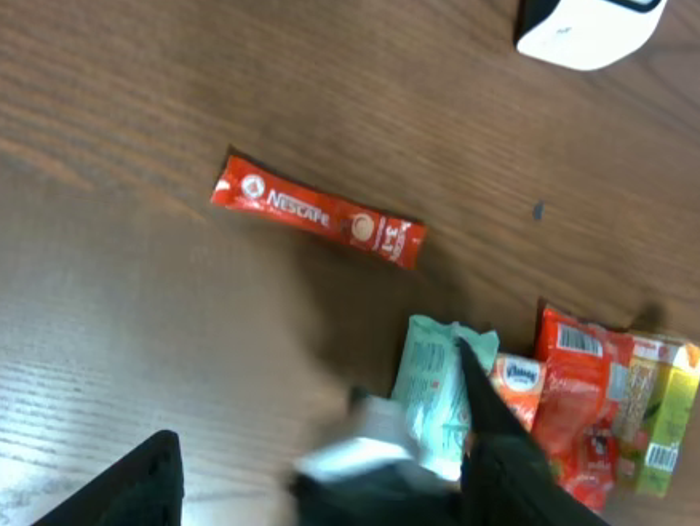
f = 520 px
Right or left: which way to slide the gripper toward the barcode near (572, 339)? right
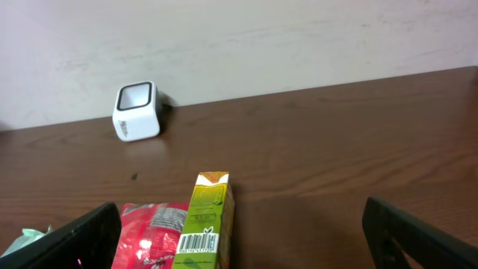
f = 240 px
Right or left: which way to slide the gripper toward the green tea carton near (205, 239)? left
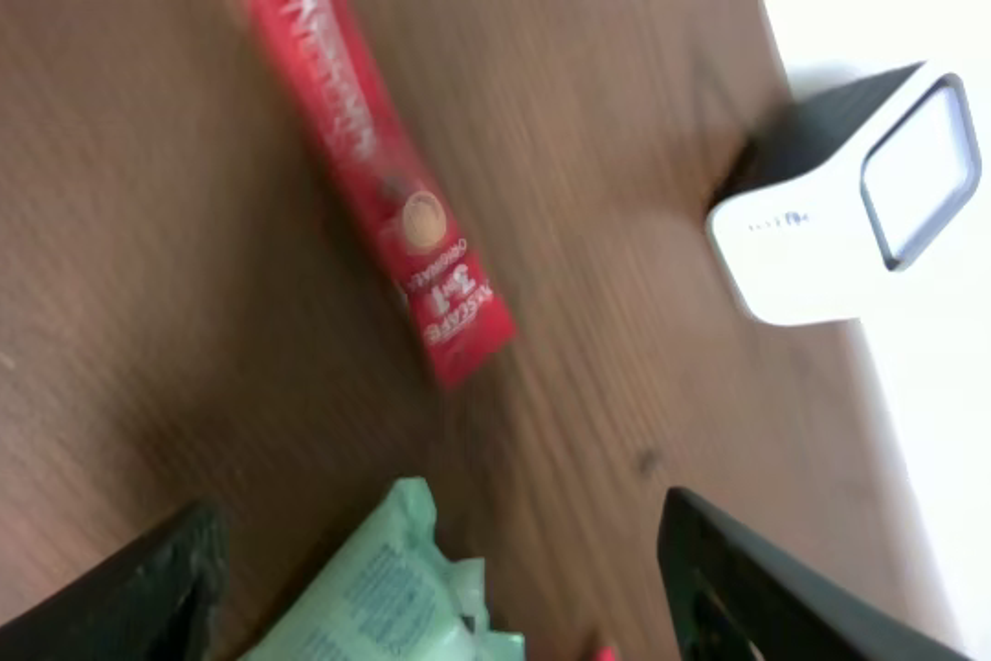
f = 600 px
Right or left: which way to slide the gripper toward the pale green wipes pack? left
